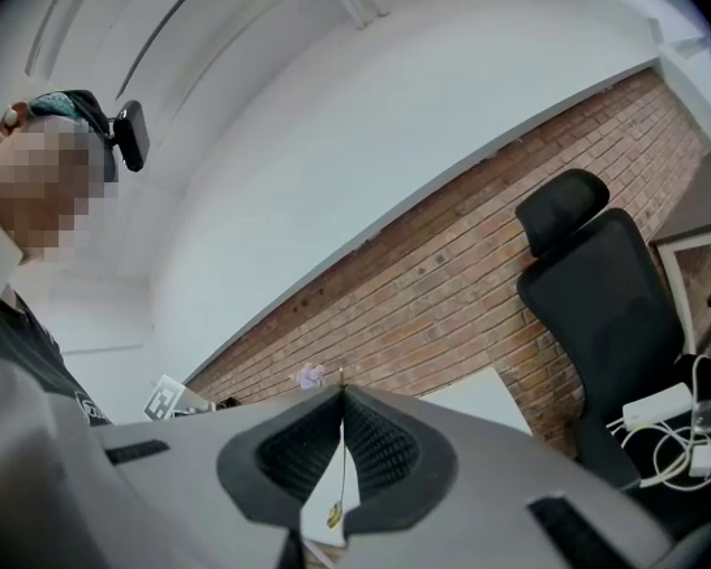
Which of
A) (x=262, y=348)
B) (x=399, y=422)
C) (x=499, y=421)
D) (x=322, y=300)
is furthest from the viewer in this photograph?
(x=262, y=348)

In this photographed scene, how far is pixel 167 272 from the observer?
169.6cm

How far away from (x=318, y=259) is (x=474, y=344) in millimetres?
711

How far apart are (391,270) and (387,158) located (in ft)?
1.51

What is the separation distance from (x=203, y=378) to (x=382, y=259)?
2.04 meters

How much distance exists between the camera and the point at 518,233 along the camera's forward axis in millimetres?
629

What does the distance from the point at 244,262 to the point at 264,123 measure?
1013mm

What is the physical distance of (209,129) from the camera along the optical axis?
1.24 meters

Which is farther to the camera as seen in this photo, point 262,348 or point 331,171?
point 262,348

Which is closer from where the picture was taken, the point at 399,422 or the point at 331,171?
the point at 399,422

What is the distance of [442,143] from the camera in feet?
2.04

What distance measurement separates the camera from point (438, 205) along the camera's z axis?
76.0cm

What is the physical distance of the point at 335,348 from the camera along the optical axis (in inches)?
36.37

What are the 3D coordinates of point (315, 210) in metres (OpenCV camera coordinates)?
(-0.174, -0.333, 0.835)

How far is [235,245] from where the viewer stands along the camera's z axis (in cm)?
108.2

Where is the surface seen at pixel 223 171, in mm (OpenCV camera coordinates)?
(-1030, -912, 1243)

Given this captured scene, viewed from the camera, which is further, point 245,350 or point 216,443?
point 245,350

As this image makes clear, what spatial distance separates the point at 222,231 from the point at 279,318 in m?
0.75

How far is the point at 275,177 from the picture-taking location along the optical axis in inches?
37.99

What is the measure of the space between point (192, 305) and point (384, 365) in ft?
5.25

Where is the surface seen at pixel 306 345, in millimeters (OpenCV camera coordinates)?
(-260, 328, 999)

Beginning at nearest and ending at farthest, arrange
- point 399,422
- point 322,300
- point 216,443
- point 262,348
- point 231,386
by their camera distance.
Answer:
1. point 216,443
2. point 399,422
3. point 322,300
4. point 262,348
5. point 231,386

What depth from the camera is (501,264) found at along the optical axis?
0.65 m
